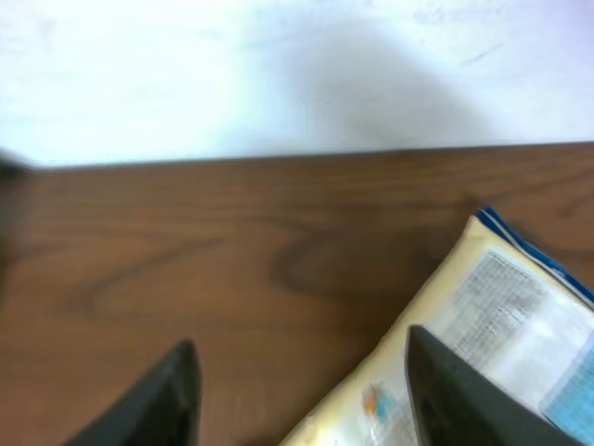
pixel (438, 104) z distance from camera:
28 centimetres
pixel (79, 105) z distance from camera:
25 centimetres
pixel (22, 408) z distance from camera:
23 centimetres
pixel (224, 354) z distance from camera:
25 centimetres
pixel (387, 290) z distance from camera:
27 centimetres
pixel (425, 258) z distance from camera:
28 centimetres
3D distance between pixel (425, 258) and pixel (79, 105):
25 centimetres
